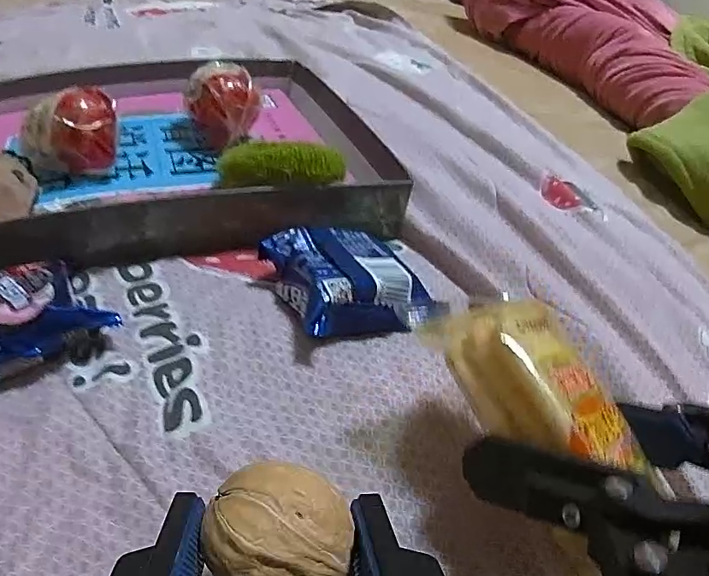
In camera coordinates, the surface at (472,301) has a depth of 26 cm.
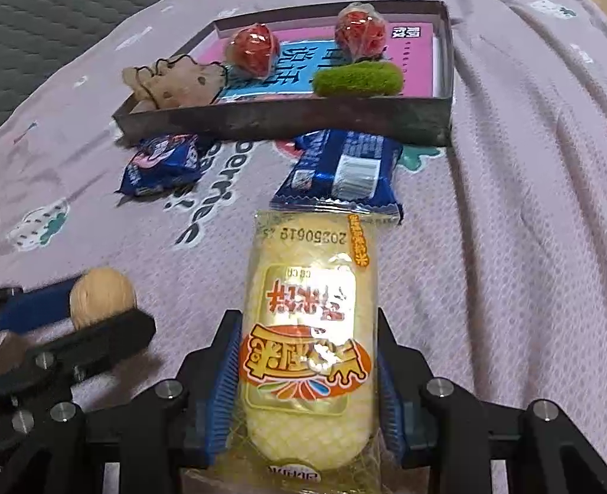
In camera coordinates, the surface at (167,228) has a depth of 22 cm.
